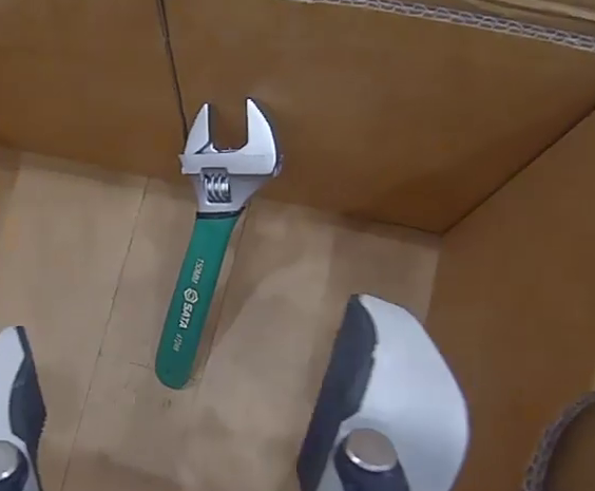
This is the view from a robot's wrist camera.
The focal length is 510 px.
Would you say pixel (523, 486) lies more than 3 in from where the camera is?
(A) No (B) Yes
B
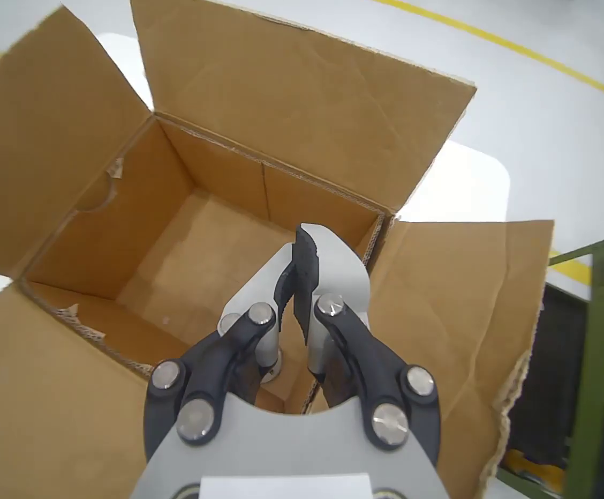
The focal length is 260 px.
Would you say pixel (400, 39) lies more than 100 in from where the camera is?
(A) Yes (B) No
B
